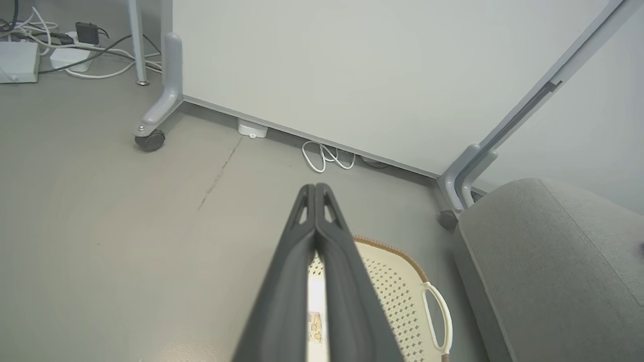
Q: Farther one, the surface at (x=486, y=90) or the surface at (x=139, y=278)?
A: I think the surface at (x=486, y=90).
Q: Could you estimate how much farther the surface at (x=396, y=241) is from the camera than the surface at (x=379, y=37)? Roughly is fine.
A: Looks like 11 cm.
Q: If I drew a straight line from the surface at (x=544, y=198) to the surface at (x=275, y=16), how long would it be? Roughly is fine.
A: It's about 74 cm.
Q: Estimate the distance between the camera and the surface at (x=275, y=16). Roughly is fine.
A: Maybe 59 cm.
